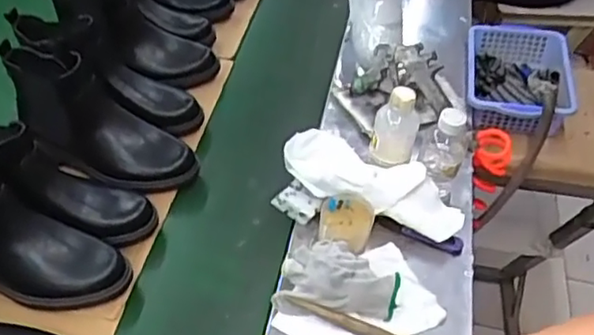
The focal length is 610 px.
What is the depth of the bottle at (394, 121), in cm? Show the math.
Endpoints: (404, 86), (388, 166)
Actual span: about 10.8 cm
Apparent span = sqrt((404 - 388)^2 + (166 - 86)^2) = 82 px
Depth = focal length * actual span / apparent span = 610 * 10.8 / 82 = 80.3 cm
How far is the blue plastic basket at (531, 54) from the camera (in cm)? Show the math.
Endpoints: (466, 81), (575, 82)
Actual span: about 18.4 cm
Apparent span = sqrt((575 - 466)^2 + (82 - 81)^2) = 109 px
Depth = focal length * actual span / apparent span = 610 * 18.4 / 109 = 103.0 cm
